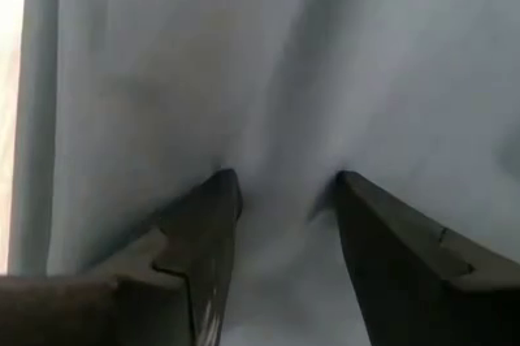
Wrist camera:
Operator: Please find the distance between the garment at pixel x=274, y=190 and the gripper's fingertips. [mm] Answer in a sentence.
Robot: I estimate 3 mm.
